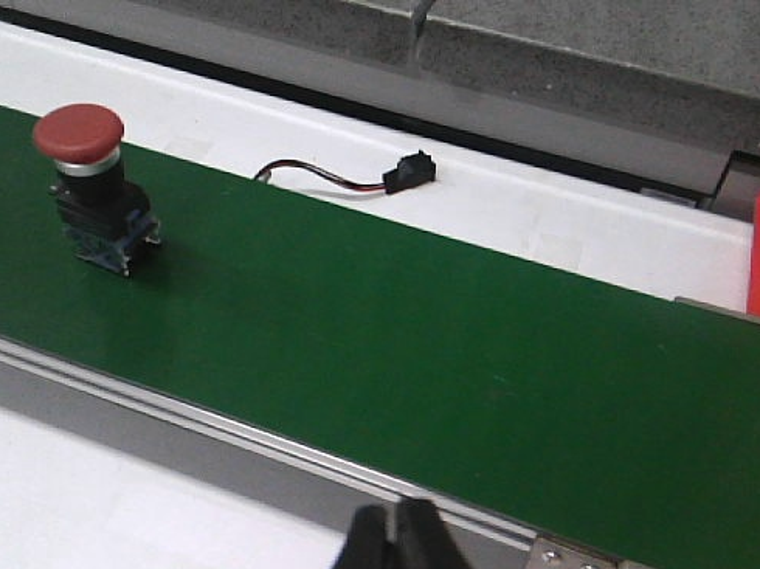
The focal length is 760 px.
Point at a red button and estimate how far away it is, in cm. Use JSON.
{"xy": [78, 132], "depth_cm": 32.5}
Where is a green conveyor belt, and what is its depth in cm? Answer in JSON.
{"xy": [644, 427], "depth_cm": 34.2}
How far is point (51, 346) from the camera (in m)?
0.354
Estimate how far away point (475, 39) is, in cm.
50.2
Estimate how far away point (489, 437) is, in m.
0.334
